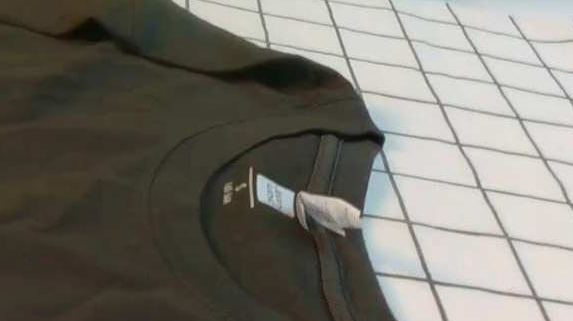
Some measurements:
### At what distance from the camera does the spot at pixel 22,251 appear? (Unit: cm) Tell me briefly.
I'd estimate 32.4 cm.

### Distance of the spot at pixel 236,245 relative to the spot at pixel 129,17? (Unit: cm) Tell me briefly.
About 17.6 cm.

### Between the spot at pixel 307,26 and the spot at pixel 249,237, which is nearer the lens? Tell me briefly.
The spot at pixel 249,237, it seems.

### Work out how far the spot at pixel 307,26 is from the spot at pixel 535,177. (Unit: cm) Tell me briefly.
16.7 cm

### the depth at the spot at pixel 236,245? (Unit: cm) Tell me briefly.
It's roughly 35.9 cm from the lens.

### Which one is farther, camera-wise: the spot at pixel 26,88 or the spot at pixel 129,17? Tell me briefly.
Looks like the spot at pixel 129,17.

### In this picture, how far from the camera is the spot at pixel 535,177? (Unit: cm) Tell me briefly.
46.8 cm from the camera.

